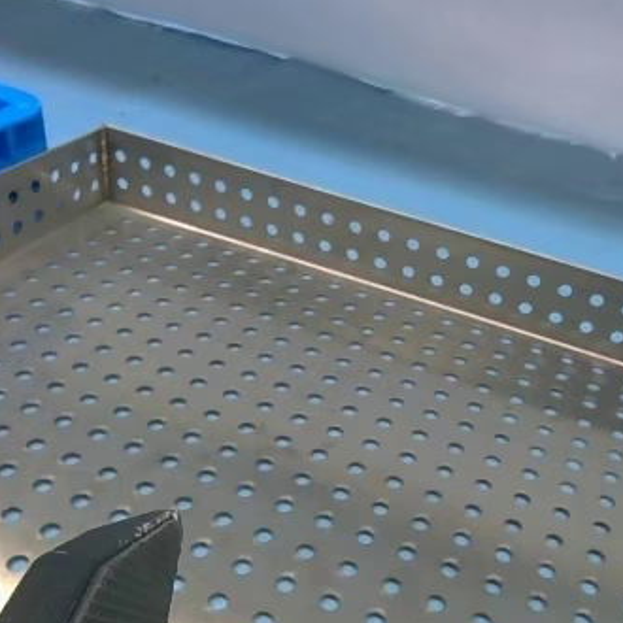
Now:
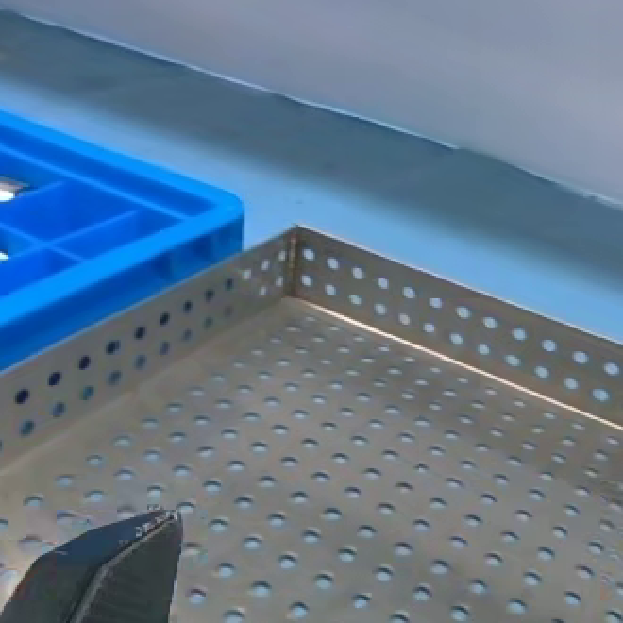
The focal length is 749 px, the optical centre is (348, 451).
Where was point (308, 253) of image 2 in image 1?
[120, 155]
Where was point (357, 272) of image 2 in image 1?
[174, 171]
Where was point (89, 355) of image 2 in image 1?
out of view
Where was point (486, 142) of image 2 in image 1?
[315, 50]
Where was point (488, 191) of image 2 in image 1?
[319, 99]
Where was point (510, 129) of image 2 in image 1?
[337, 35]
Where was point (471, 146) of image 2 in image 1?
[301, 55]
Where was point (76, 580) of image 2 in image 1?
on the gripper
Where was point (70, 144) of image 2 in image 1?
out of view
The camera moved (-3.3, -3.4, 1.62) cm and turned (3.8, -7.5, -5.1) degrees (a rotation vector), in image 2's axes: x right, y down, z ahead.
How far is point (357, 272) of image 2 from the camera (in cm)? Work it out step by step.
Match in image 1: (174, 171)
Lens distortion: small
Corrected for the turn = (174, 171) rotated by (-3.8, 7.5, 5.1) degrees = (300, 222)
Parallax in x = 300 − 357 = -57 px
Pixels from centre = 300 − 348 = -48 px
Depth = (focal length × move right − pixels from centre × move ahead) / parallax = (749 × (-3.3) − (-48) × 1.62) / (-57) = (-2471.7 − (-77.76)) / (-57) = -2393.94 / (-57) = 42.0 cm
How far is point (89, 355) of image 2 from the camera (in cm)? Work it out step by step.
Match in image 1: out of view, so can't triangulate
Estimated depth ≈ 31.0 cm
